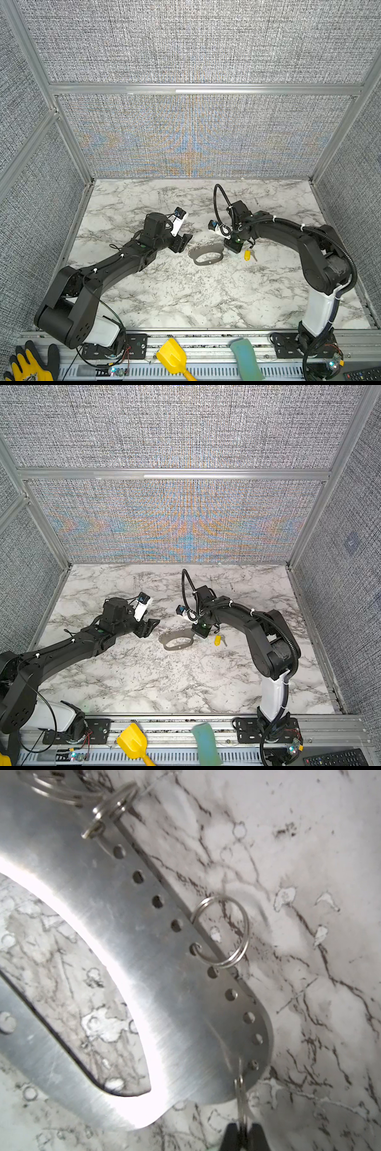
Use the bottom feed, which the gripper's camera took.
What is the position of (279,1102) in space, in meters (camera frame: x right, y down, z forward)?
(0.035, 0.053, 0.106)

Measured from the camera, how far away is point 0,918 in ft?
0.389

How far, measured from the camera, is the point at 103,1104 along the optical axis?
11.7cm

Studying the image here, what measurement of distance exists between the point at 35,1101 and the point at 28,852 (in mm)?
86

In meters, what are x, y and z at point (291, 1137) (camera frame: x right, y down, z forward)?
(0.040, 0.067, 0.106)

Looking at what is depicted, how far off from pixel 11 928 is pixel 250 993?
3.51 inches

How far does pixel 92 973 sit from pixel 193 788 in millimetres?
72

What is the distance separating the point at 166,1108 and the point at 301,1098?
5.3 centimetres

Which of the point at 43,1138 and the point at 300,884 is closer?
the point at 300,884

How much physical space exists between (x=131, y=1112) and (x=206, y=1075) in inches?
1.27

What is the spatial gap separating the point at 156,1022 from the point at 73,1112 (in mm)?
47

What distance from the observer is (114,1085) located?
0.380 ft

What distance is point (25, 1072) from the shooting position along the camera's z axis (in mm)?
121

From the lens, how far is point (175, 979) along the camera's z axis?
11.0cm

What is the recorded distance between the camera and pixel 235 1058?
107 mm

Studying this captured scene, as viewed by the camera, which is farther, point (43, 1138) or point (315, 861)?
point (43, 1138)

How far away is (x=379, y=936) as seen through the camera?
0.097m

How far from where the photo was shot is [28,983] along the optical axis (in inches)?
4.66

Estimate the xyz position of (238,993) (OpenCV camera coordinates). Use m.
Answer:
(0.019, 0.012, 0.106)

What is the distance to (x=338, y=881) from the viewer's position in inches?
3.88
